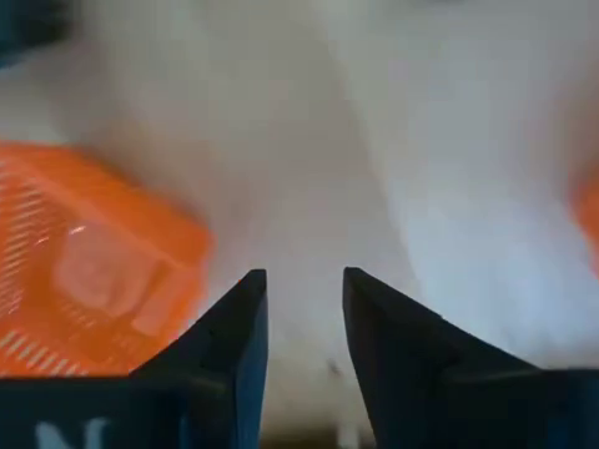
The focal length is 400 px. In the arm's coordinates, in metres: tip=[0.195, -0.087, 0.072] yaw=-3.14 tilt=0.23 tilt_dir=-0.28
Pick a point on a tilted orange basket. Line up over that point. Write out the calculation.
Tilted orange basket: pixel (58, 275)
Spot straight below the gripper: (331, 209)
Gap right in the image ≈ -0.156 m
Gap up in the image ≈ -0.048 m
Image right, in the arm's axes = (cos(yaw), sin(yaw)) = (cos(-3.14), sin(-3.14)) = (-1.000, -0.002)
Image up, in the arm's axes = (-sin(yaw), cos(yaw)) = (0.002, -1.000)
Move = gap right × image right + gap up × image up = -0.156 × (-1.000, -0.002) + (-0.048) × (0.002, -1.000) = (0.156, 0.048) m
Target = tip + move = (0.195, -0.087) + (0.156, 0.048) = (0.351, -0.039) m
Length of the move = √(0.156² + 0.048²) = 0.163 m
Already lined up (within 0.02 m)? 0.163 ≥ 0.02, so no
